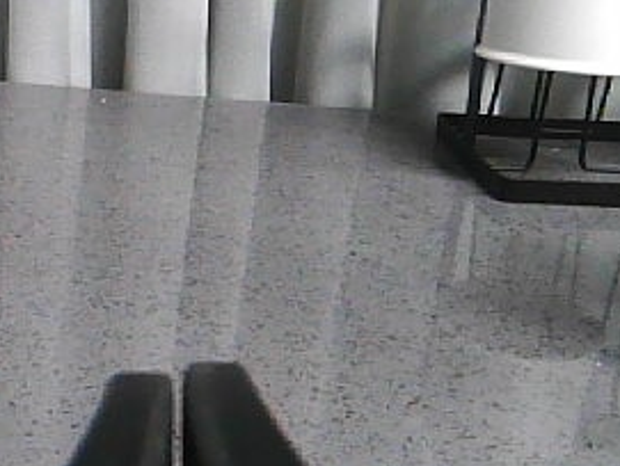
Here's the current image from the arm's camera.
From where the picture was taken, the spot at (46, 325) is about 42.3 centimeters away.
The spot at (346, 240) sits 54.3 centimeters from the camera.
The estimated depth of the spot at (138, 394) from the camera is 10.9 centimeters.
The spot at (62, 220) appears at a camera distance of 52.8 centimeters.
